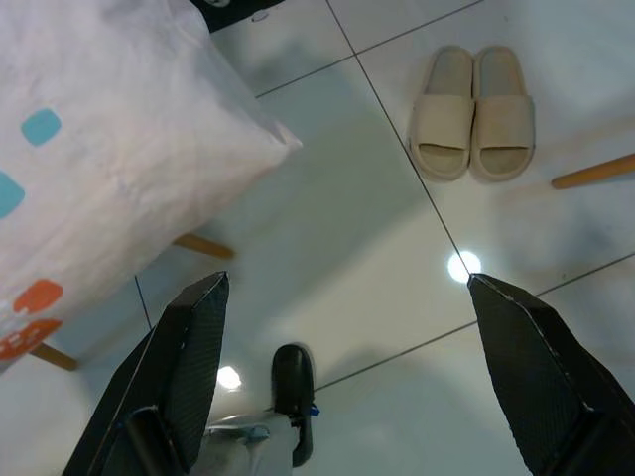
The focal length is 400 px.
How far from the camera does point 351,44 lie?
84.4 cm

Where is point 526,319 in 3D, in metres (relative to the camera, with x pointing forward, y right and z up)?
(0.085, 0.045, -0.018)

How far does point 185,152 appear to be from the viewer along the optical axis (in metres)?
0.29

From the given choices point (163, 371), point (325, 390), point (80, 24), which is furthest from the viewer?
point (325, 390)

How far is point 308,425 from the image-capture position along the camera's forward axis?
654 millimetres

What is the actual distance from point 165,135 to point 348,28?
703 millimetres

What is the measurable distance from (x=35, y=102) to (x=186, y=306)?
0.26m

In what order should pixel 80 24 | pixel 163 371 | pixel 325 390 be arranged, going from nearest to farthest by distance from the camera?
pixel 163 371 < pixel 80 24 < pixel 325 390

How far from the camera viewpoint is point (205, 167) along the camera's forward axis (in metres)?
0.31

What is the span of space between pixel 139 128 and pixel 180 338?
0.800 ft

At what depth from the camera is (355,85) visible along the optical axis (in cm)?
82.2

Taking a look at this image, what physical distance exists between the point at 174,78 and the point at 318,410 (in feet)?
1.92

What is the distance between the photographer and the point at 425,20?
83.5 centimetres

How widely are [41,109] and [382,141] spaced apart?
2.009 ft

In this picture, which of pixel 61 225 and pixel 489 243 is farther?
pixel 489 243

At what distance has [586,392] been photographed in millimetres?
69

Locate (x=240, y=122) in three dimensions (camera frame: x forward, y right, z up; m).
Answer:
(0.310, -0.057, 0.086)

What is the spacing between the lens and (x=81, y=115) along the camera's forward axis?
27.5 cm

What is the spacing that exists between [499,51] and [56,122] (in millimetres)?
777

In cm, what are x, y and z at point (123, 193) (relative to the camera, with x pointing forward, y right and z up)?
(28.9, -13.7, 2.9)

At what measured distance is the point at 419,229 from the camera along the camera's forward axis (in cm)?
74.5

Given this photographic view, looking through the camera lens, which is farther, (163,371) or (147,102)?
(147,102)

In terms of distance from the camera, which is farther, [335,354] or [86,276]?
[335,354]
